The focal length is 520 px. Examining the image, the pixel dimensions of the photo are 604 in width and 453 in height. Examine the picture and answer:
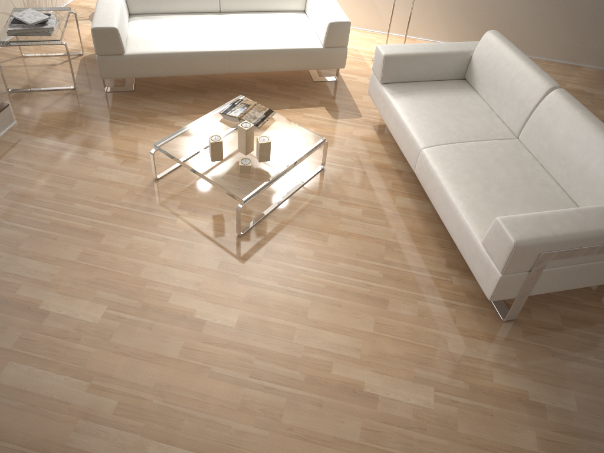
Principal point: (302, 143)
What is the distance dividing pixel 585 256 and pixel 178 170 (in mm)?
2217

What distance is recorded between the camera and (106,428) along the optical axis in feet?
6.47

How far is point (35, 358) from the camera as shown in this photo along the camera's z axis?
2.17 meters

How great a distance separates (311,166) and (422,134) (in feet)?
2.40

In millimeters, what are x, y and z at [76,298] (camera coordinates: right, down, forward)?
(-1049, 722, 2407)

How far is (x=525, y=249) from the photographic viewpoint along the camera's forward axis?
213 centimetres

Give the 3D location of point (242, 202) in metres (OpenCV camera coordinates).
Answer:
(-0.30, 0.30, 2.66)

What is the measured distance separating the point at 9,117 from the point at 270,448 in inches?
103

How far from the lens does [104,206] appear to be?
2.88 m

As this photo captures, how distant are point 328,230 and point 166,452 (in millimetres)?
1325

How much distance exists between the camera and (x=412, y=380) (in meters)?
2.21

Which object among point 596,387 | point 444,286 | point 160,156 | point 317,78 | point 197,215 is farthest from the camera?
point 317,78

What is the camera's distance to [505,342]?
2392mm

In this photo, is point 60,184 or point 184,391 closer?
point 184,391

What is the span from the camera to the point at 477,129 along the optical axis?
304 cm

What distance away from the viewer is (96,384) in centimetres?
210

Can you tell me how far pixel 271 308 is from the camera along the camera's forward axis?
244cm

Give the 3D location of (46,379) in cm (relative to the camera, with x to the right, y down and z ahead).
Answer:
(-104, 96, 210)

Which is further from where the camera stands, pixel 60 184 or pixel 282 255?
pixel 60 184

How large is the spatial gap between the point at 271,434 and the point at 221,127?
1702 millimetres

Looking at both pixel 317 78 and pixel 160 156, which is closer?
pixel 160 156

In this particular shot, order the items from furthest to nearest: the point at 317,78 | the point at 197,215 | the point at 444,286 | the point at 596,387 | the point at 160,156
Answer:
the point at 317,78 > the point at 160,156 > the point at 197,215 > the point at 444,286 > the point at 596,387

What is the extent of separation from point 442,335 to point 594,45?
11.1 ft
